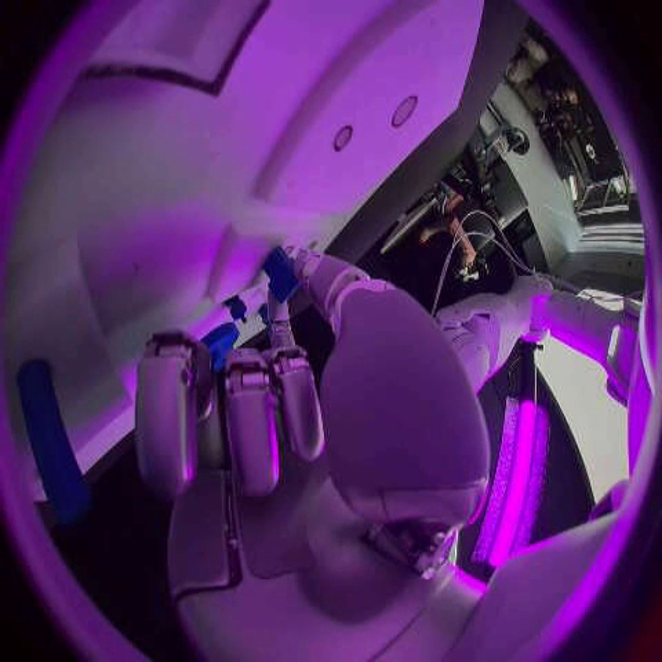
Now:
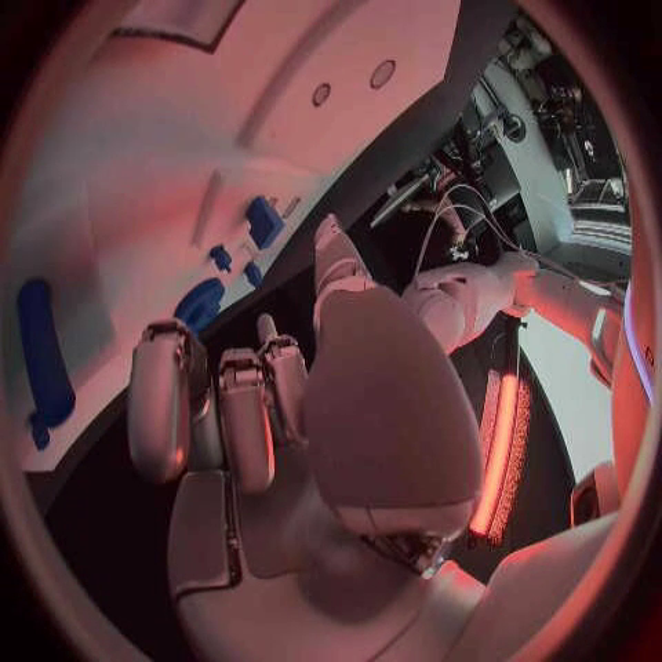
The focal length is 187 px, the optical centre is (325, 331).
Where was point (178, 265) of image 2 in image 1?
[191, 318]
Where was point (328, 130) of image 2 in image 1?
[347, 173]
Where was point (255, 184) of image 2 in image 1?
[271, 235]
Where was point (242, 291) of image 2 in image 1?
[256, 331]
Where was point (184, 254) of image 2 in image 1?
[197, 307]
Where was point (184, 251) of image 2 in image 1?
[197, 305]
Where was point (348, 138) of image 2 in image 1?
[365, 179]
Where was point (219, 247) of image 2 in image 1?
[234, 298]
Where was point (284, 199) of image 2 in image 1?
[301, 245]
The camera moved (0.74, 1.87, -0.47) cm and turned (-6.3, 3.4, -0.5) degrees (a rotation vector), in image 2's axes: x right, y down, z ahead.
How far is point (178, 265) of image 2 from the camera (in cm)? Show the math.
Match in image 1: (191, 318)
Lens distortion: too large to triangulate
Depth by eye ≈ 11.0 cm
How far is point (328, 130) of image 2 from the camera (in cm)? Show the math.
Match in image 1: (347, 173)
Lens distortion: too large to triangulate
Depth by eye ≈ 10.4 cm
